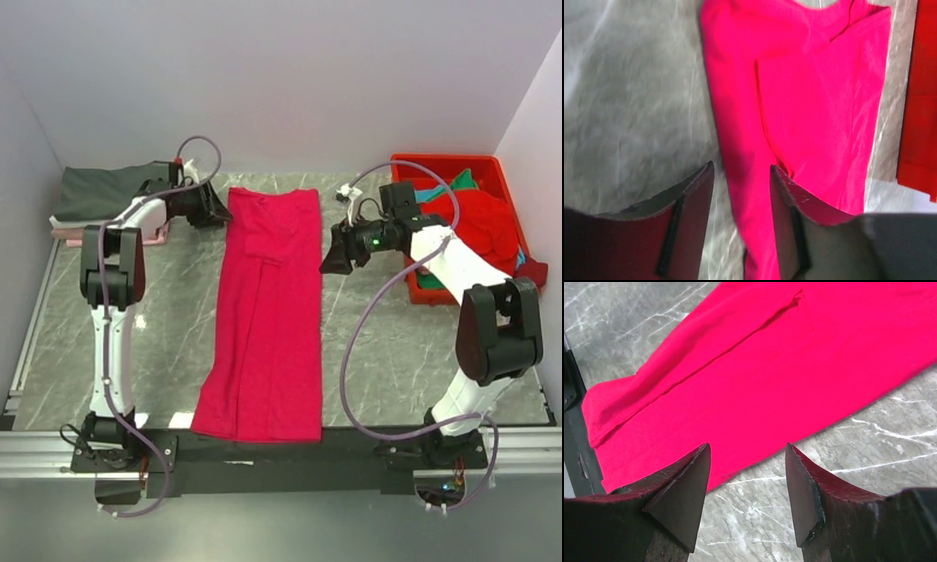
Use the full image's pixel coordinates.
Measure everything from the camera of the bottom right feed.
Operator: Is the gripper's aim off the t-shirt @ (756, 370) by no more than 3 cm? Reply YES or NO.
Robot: NO
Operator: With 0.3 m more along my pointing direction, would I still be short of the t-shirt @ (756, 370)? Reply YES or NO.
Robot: NO
